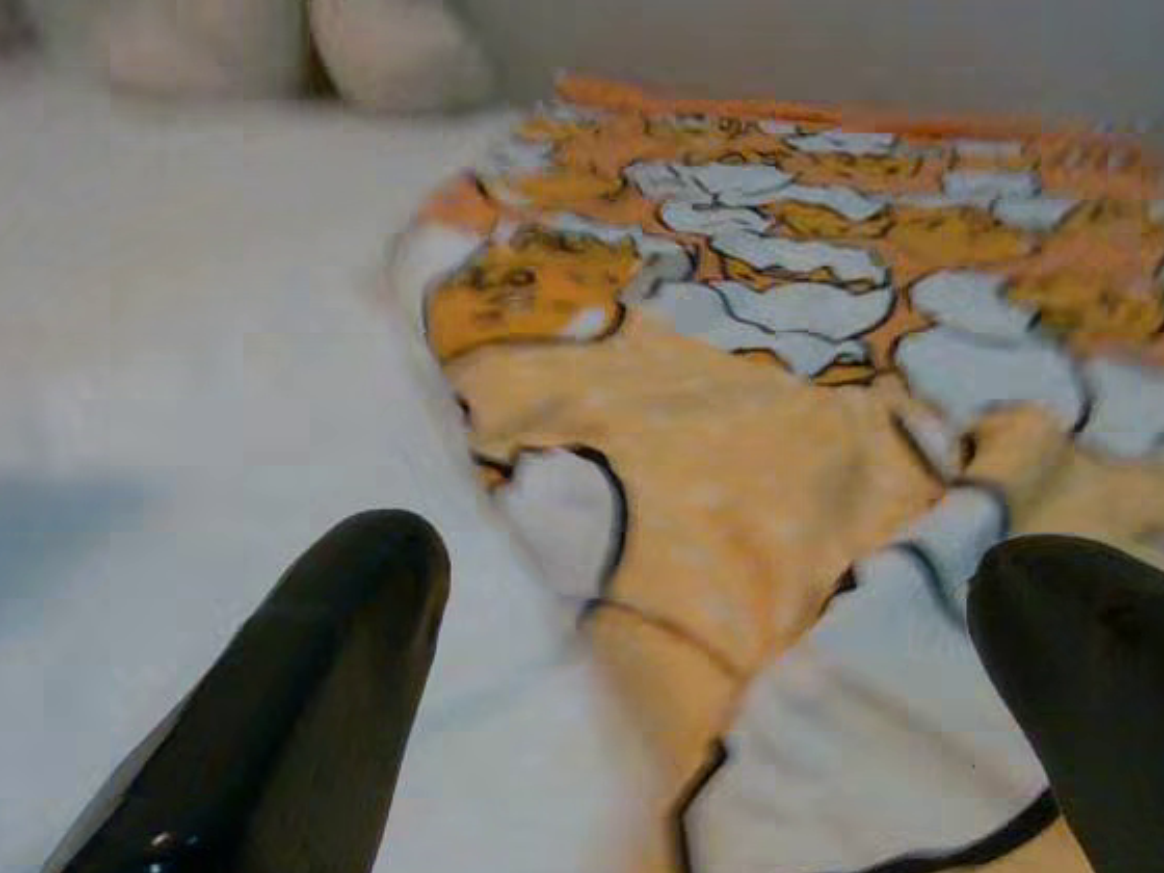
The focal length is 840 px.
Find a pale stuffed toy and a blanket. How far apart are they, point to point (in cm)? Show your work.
Pale stuffed toy: at (400, 57), depth ≈ 94.8 cm
Blanket: at (876, 310), depth ≈ 54.9 cm
Offset in the image plane ≈ 56.9 cm
Depth offset = 94.8 - 54.9 = 39.9 cm
Distance = √(offset in the image plane² + depth offset²) = √(56.9² + 39.9²) = 69.5 cm
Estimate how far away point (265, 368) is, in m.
0.457
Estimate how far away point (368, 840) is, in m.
0.079
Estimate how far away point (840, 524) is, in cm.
29.8
